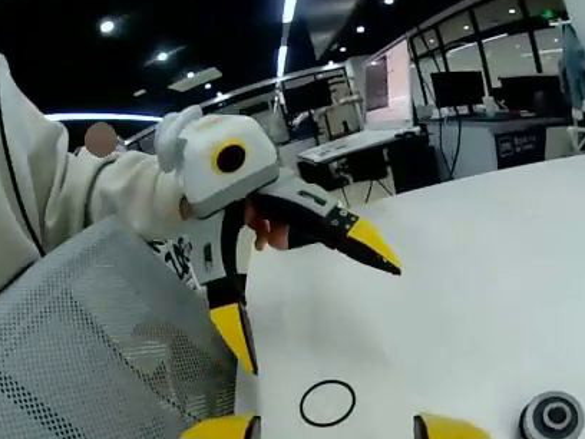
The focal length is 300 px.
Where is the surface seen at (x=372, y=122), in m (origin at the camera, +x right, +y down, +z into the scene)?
(0.234, -0.305, 0.881)

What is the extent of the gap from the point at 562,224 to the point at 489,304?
0.726 feet

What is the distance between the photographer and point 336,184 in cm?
394.4

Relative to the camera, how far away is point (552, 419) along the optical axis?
0.300 ft

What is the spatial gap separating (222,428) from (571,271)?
0.343 meters

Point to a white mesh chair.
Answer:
(72, 369)

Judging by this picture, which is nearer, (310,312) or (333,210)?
(333,210)

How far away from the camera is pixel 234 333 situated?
17.8 centimetres

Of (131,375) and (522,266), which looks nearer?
(131,375)

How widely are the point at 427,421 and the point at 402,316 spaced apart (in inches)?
7.23

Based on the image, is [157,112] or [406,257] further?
[157,112]

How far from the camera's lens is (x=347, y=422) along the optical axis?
0.557ft

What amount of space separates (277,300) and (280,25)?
4.558 meters

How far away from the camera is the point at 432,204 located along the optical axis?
1.616ft

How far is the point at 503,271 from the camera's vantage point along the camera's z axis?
0.852 feet

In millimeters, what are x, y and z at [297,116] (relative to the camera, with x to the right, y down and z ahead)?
(42, -1438, 4078)

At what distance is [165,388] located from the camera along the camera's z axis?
203mm

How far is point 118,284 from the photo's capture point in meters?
0.237
